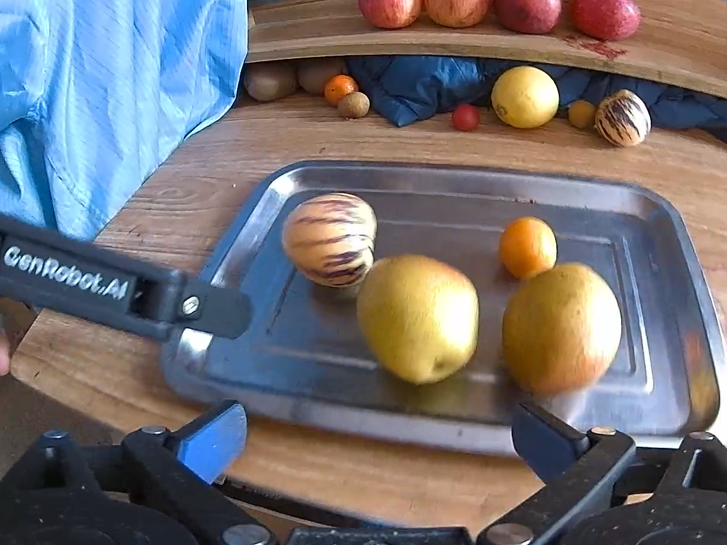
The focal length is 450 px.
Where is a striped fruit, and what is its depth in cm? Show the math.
Location: (328, 235)
Edges: (282, 234), (374, 243)
Size in pixels = √((374 - 282)² + (243 - 234)²) = 92 px
Physical size ≈ 4.9 cm
Depth = focal length · physical size / size in pixels = 450 · 4.9 / 92 = 24.0 cm
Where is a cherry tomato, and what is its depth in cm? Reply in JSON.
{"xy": [465, 119], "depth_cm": 35.2}
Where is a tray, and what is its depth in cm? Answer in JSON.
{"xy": [301, 365], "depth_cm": 22.7}
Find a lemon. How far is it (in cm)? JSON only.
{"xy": [525, 99], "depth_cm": 32.3}
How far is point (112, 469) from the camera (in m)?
0.078
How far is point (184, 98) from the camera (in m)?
0.384
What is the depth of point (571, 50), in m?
0.322
